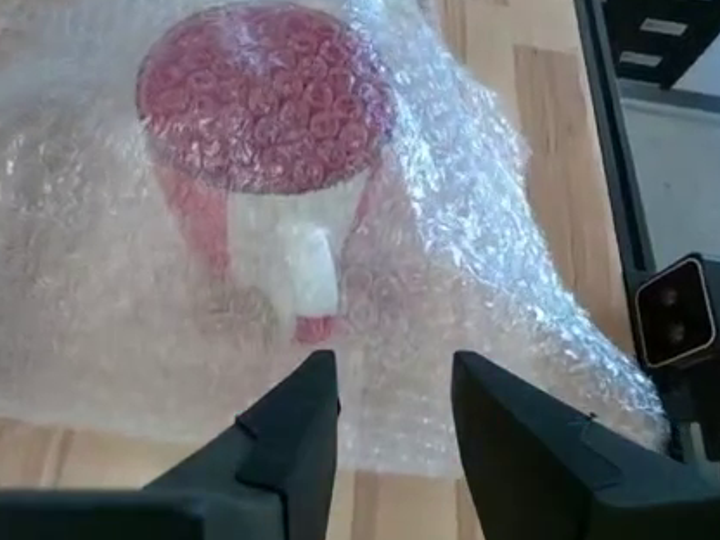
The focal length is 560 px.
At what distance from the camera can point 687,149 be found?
145.9cm

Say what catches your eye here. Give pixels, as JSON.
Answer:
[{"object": "mug", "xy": [267, 96]}]

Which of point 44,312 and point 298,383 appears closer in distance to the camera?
point 298,383

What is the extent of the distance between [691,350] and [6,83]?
14.78 inches

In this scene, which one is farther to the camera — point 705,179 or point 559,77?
point 705,179

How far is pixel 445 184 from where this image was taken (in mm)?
316

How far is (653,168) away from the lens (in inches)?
55.47

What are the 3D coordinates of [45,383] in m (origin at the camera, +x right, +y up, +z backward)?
(-0.135, -0.049, -0.236)

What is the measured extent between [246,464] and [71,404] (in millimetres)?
208

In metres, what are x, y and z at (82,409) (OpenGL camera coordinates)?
(-0.118, -0.059, -0.233)

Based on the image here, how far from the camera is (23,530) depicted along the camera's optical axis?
34mm

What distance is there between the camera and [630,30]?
1.950 ft

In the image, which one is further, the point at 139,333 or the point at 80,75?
the point at 80,75

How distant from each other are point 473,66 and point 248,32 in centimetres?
21.1

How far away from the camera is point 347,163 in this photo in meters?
0.190

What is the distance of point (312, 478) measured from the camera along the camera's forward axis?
70 millimetres

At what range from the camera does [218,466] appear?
0.061m

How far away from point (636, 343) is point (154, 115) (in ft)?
0.822
